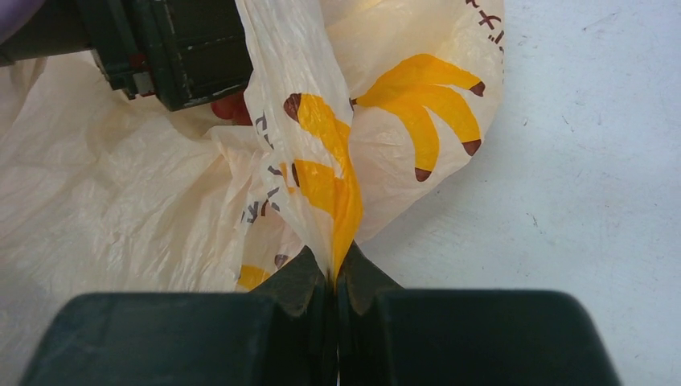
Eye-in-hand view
**distance camera the bag near <121, 202>
[A] 7.2 centimetres [B] 24.8 centimetres [C] 13.4 centimetres**
B

**Which one is deeper in the image, point <666, 346> or point <283, 100>?
[A] point <666, 346> [B] point <283, 100>**
A

**Can you measure point <666, 346> to the bag near <121, 202>?
[A] 77.6 centimetres [B] 33.4 centimetres [C] 118.3 centimetres [D] 50.9 centimetres**
B

**Would you say the bright red fruit near <229, 108> sits under 30 centimetres away from the camera?
[A] No [B] Yes**
B

**Please report the distance between the lens and point <473, 193>.
[A] 20.5 centimetres [B] 10.2 centimetres**
A

